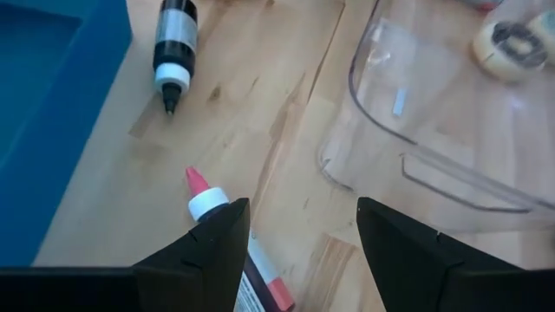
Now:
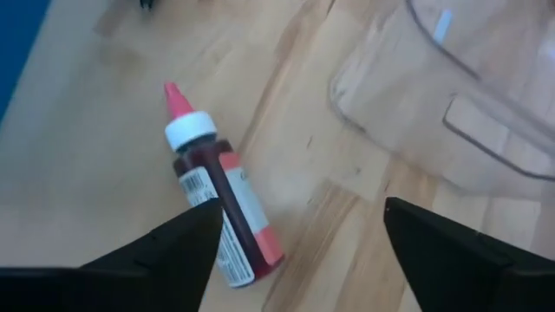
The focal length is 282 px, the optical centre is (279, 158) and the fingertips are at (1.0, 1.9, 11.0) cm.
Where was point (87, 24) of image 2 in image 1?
[124, 130]
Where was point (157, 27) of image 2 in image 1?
[178, 125]
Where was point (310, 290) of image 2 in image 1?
out of view
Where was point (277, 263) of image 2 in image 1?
[288, 309]
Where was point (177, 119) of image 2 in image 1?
[197, 195]
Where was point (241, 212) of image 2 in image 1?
[255, 266]
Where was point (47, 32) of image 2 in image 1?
[94, 139]
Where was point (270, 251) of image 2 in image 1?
[283, 300]
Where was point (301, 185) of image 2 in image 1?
[303, 240]
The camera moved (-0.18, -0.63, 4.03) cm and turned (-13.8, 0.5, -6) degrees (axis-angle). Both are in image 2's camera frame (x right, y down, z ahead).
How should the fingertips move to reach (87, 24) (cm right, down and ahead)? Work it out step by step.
In image 1: (124, 130)
Lens distortion: small
Corrected for the turn = (124, 130) rotated by (13.8, -0.5, 6) degrees = (119, 40)
Parallax in x = 119 - 87 = 32 px
Pixels from centre = 119 - 279 = -160 px
Depth = (focal length × move right - pixels from centre × move ahead) / parallax = (282 × (-0.18) - (-160) × 4.03) / 32 = (-50.76 - (-644.8)) / 32 = 594.04 / 32 = 18.6 cm
Right of the camera ≈ -12.9 cm
Down from the camera ≈ -9.0 cm
From the fingertips = (right, down, depth) - fingertips = (-12.9, -9.0, 18.6) - (1.0, 1.9, 11.0) = (-13.9, -10.9, 7.6) cm
If I closed now, would that point be between the fingertips? no
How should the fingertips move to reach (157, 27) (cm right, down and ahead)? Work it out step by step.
In image 1: (178, 125)
Lens distortion: small, but the parallax is too slight for a reliable depth
Depth by eye ≈ 18.7 cm
Right of the camera ≈ -8.2 cm
Down from the camera ≈ -8.8 cm
From the fingertips = (right, down, depth) - fingertips = (-8.2, -8.8, 18.7) - (1.0, 1.9, 11.0) = (-9.2, -10.7, 7.7) cm
If I closed now, would that point be between the fingertips? no
